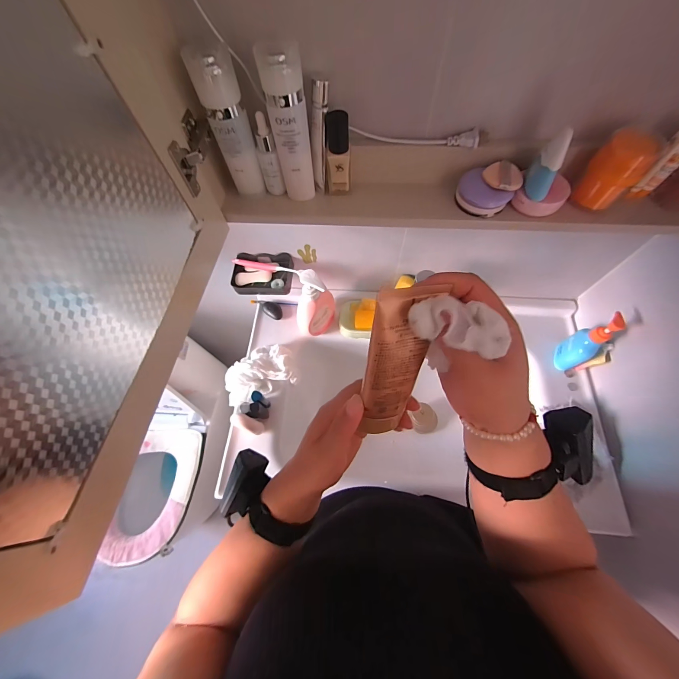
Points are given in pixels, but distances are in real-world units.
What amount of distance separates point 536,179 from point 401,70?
0.729 ft

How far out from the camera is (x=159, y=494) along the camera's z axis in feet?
3.916

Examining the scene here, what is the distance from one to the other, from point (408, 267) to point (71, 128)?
0.617m

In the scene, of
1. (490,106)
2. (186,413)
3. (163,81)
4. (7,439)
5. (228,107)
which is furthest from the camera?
(186,413)

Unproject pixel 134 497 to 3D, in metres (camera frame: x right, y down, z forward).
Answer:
(-0.792, 0.610, 1.134)

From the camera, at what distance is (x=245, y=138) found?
0.385 metres

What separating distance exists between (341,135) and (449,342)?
1.112 feet

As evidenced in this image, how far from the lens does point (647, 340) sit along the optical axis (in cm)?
55.4

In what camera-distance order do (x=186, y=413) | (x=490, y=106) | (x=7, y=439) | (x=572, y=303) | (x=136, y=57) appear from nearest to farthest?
1. (x=7, y=439)
2. (x=136, y=57)
3. (x=490, y=106)
4. (x=572, y=303)
5. (x=186, y=413)

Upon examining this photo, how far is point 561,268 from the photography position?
69.3 cm

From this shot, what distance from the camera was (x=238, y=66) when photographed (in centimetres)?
33.9

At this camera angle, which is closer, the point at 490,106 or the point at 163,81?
the point at 163,81

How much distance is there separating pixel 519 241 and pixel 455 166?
345 mm

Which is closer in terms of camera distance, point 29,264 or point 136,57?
point 136,57

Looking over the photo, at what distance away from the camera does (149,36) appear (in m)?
0.290

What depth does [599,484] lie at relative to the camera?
575mm

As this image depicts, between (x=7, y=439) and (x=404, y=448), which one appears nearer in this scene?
(x=7, y=439)

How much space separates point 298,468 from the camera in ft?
0.933

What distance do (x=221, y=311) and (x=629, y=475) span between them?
120.5 centimetres

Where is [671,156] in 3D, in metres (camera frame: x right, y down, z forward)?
(0.440, -0.242, 0.388)

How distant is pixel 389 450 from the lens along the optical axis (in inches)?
29.83

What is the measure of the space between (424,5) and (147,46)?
297 mm

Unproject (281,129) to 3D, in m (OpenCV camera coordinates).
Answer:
(-0.071, -0.257, 0.359)
